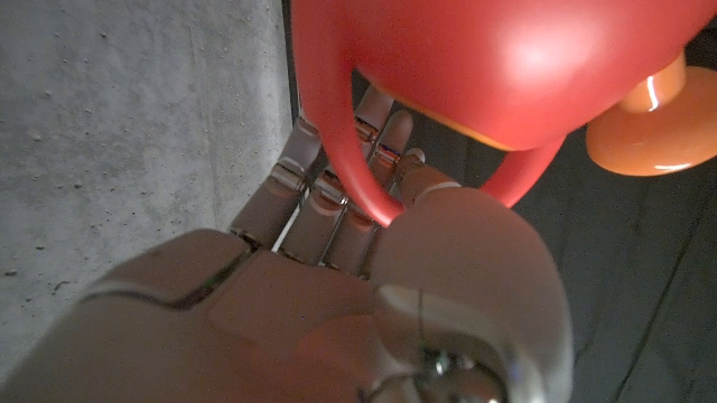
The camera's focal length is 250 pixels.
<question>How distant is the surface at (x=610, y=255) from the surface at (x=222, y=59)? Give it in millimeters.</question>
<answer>783</answer>
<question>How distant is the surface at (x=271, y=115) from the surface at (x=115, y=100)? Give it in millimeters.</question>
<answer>287</answer>
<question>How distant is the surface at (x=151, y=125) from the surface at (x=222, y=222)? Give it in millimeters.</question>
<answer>181</answer>
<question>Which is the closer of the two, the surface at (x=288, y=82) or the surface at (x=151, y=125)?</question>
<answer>surface at (x=151, y=125)</answer>
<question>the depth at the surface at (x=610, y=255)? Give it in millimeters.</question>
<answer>475</answer>
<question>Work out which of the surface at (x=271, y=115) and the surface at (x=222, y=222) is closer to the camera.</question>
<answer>surface at (x=222, y=222)</answer>
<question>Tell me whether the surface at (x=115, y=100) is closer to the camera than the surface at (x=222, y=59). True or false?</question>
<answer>true</answer>
